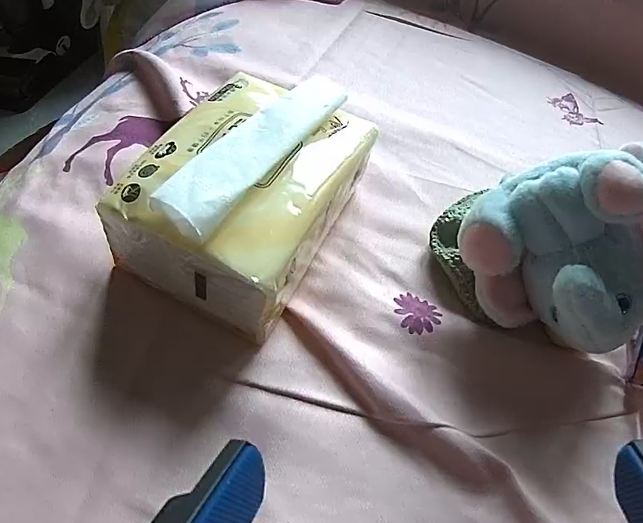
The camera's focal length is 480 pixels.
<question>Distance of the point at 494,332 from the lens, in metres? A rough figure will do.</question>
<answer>0.23 metres</answer>
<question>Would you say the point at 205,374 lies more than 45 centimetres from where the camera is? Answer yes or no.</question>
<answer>no</answer>
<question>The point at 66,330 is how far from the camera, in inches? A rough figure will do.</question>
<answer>8 inches</answer>
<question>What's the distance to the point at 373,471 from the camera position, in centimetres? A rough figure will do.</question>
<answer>18 centimetres</answer>
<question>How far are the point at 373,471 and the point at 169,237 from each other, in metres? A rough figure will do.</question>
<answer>0.12 metres</answer>
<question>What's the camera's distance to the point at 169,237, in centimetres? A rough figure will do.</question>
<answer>18 centimetres</answer>
